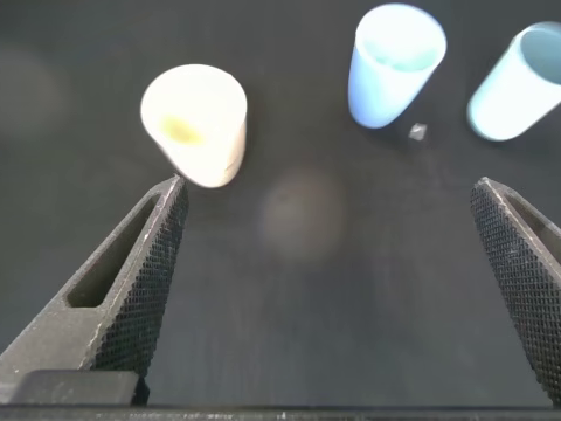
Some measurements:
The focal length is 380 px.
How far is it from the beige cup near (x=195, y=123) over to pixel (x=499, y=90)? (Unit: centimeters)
29.1 centimeters

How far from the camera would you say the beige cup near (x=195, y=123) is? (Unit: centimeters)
35.2 centimeters

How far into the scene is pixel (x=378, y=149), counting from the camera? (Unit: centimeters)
39.8 centimeters

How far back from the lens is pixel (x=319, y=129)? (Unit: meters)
0.405 meters

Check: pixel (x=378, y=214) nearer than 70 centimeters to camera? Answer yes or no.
yes

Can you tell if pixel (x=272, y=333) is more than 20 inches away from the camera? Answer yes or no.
no

